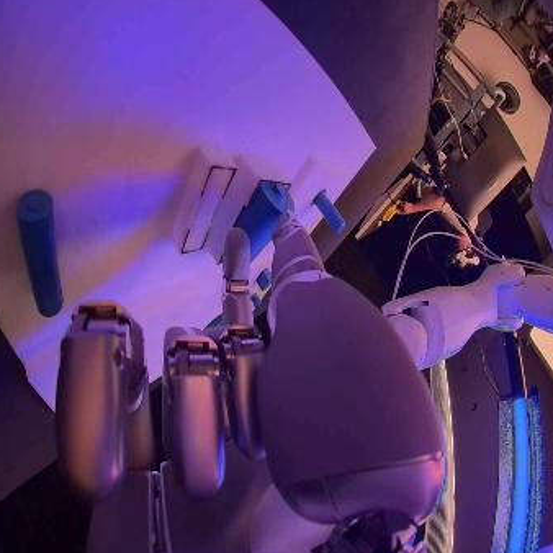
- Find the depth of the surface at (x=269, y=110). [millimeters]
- approx. 115 millimeters
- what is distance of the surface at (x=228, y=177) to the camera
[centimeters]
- approx. 11.4 centimeters
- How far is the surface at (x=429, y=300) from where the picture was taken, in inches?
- approx. 12.9 inches
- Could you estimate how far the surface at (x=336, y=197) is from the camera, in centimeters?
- approx. 31.2 centimeters
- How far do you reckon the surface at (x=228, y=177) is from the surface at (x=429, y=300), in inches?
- approx. 14.6 inches
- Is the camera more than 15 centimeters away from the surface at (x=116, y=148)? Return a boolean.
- false
